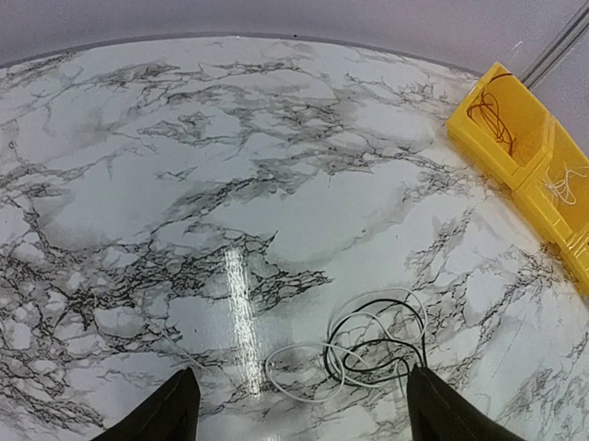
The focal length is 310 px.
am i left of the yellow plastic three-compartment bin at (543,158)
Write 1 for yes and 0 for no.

1

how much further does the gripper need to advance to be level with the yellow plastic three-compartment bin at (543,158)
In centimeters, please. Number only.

24

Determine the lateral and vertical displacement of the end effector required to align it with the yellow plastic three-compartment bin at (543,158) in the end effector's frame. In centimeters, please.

29 to the right, 4 up

